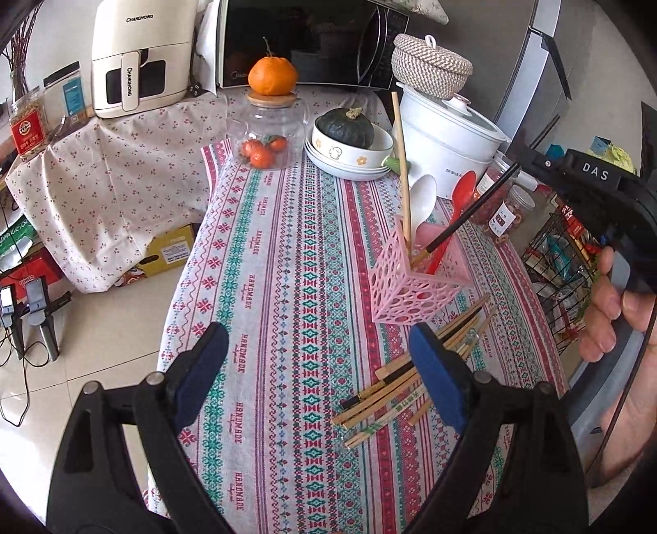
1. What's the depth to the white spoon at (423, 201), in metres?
The white spoon at (423, 201) sits about 0.226 metres away.
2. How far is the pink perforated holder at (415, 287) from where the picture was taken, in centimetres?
It's about 21.4 centimetres away.
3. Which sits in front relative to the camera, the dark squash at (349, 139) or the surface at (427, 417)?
The surface at (427, 417) is closer.
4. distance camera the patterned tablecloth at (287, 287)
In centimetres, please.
Roughly 28.4 centimetres.
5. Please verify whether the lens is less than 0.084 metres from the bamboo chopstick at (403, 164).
No
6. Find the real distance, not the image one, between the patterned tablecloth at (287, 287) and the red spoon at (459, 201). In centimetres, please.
~21.2 centimetres
